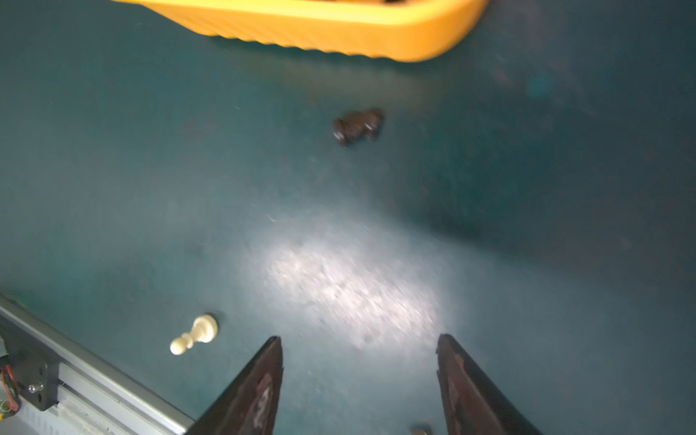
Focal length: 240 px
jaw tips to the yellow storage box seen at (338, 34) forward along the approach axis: 4 in
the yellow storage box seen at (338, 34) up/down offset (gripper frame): 4 in up
